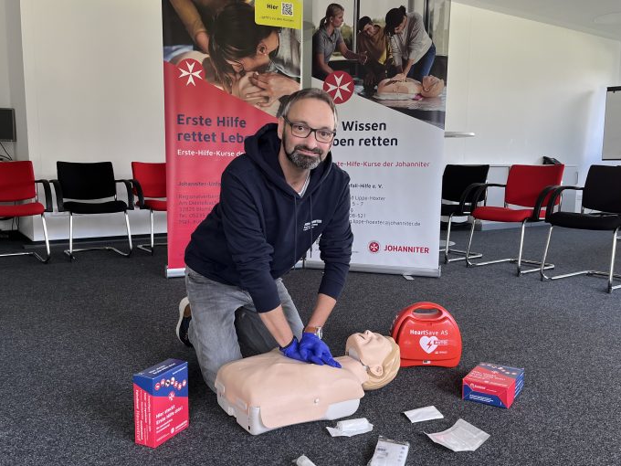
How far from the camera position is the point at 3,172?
15.2 ft

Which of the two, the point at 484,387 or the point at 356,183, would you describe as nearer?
the point at 484,387

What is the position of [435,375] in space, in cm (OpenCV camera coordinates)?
(51, 59, 215)

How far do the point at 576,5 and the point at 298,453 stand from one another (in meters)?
7.47

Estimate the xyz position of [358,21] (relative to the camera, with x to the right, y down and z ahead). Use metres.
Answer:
(0.36, -1.59, 3.94)

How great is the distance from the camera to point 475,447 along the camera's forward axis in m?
1.57

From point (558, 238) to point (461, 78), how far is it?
8.06 feet

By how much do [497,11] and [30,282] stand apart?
662 centimetres

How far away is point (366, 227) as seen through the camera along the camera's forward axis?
13.5 ft

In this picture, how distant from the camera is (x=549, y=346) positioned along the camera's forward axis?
2499 millimetres

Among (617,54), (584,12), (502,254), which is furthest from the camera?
(617,54)

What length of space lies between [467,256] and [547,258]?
1.04m

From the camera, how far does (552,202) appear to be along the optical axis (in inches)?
161

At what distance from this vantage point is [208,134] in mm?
3833

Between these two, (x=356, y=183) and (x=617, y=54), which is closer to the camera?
(x=356, y=183)

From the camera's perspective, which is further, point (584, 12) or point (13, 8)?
point (584, 12)

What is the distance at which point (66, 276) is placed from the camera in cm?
393

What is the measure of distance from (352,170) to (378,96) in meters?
0.59

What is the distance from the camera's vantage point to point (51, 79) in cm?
524

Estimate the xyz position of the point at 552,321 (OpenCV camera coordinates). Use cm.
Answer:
(136, 50, 293)

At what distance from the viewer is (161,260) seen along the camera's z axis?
4.60m

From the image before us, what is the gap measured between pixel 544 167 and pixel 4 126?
5.22 metres

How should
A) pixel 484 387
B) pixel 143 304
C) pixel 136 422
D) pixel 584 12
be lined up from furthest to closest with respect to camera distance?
1. pixel 584 12
2. pixel 143 304
3. pixel 484 387
4. pixel 136 422
